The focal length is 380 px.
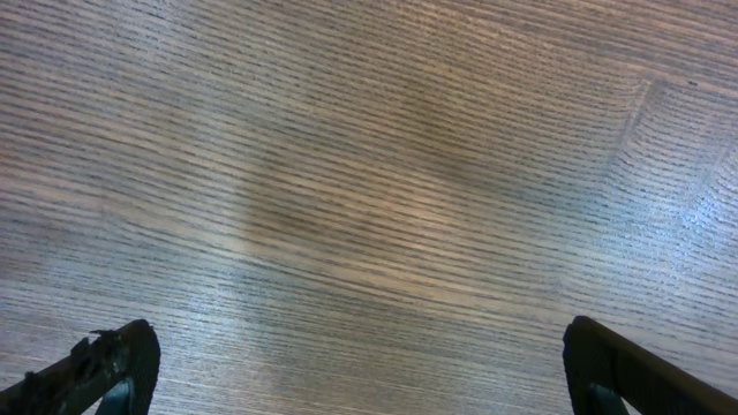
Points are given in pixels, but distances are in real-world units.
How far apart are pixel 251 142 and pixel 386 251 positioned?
2.36 inches

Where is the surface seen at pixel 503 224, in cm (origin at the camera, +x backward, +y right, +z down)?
(-13.5, 4.8, 0.6)

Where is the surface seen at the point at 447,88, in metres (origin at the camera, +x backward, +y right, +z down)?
(-0.122, 0.026, -0.039)

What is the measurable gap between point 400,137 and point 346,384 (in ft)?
0.327

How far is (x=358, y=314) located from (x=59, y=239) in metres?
0.109

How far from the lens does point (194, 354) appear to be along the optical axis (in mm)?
144

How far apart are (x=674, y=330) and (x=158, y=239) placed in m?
0.202

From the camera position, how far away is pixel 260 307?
140 millimetres

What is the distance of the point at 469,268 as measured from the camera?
0.456 ft

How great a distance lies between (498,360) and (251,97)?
0.136 meters

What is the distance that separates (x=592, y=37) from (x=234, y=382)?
0.587 feet

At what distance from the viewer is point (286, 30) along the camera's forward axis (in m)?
0.116

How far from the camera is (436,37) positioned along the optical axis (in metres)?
0.118

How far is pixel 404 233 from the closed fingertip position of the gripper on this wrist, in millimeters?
48

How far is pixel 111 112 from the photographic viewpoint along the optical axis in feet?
0.392

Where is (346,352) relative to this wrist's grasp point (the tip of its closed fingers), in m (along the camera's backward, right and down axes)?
(-0.051, -0.008, 0.023)

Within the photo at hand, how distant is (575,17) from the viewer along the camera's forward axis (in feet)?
0.388

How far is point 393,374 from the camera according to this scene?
0.150m

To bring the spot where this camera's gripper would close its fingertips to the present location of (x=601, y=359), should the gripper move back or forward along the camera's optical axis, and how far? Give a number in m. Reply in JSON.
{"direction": "back", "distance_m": 0.023}

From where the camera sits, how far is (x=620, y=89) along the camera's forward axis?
0.408ft

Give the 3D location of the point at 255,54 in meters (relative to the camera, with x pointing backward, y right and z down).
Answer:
(-0.117, -0.036, -0.048)

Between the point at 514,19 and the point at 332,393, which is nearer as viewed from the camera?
the point at 514,19

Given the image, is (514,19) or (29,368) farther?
(29,368)

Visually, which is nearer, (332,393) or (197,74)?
(197,74)

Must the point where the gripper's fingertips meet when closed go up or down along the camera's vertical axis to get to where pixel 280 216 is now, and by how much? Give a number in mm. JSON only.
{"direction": "up", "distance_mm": 31}
